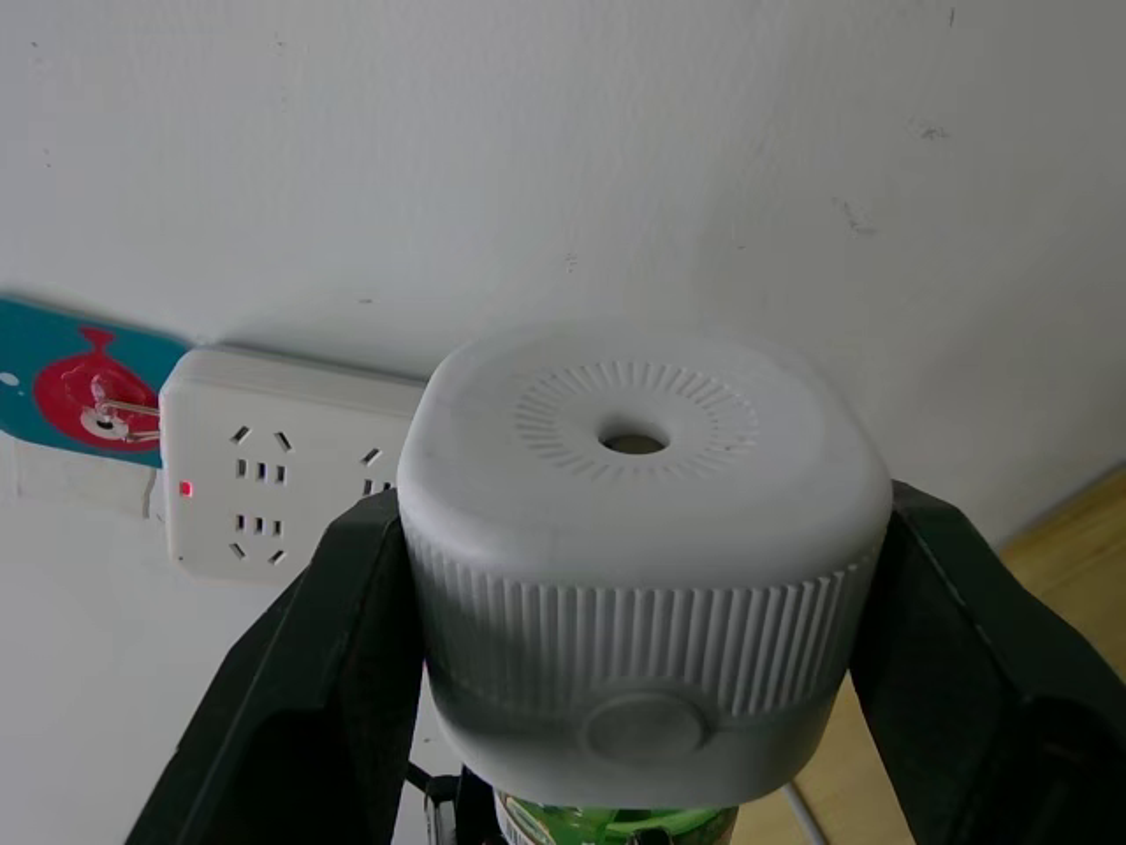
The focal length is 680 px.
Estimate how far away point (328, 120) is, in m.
0.21
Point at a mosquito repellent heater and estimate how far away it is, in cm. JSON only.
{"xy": [646, 511], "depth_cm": 6.9}
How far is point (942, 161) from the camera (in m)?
0.22
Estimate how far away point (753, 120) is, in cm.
20.9
